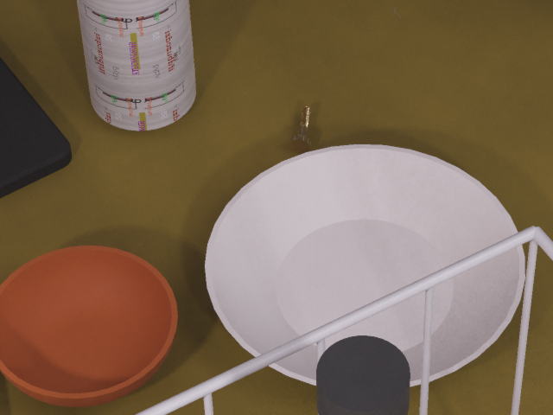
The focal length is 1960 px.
Input: From the camera's point of view, is the plate at (360, 252) more than 60 centimetres away?
(A) Yes (B) No
Output: (A) Yes
Input: From the camera's point of view, is the bolt at (301, 139) more than 230 centimetres away?
(A) No (B) Yes
Output: (A) No
Input: From the camera's point of view, is the spot at (11, 332) more than 200 centimetres away?
(A) No (B) Yes
Output: (A) No
Input: From the camera's point of view, is the bowl at (85, 325) more than 42 centimetres away?
(A) Yes (B) No
Output: (A) Yes
Input: From the camera's point of view, is the spot at (475, 224) more than 70 centimetres away?
(A) Yes (B) No
Output: (A) Yes
Input: From the camera's point of view, is the spot at (449, 227) more than 78 centimetres away?
(A) No (B) Yes
Output: (B) Yes
Input: Tell me the distance from the viewpoint to the spot at (77, 134).
(A) 53.0 centimetres (B) 111.0 centimetres
Output: (B) 111.0 centimetres
Input: Between the spot at (275, 353) and the spot at (136, 28), how much farther out is the latter?
(A) 31.4 centimetres (B) 46.5 centimetres (C) 68.7 centimetres (D) 101.7 centimetres
Output: (A) 31.4 centimetres
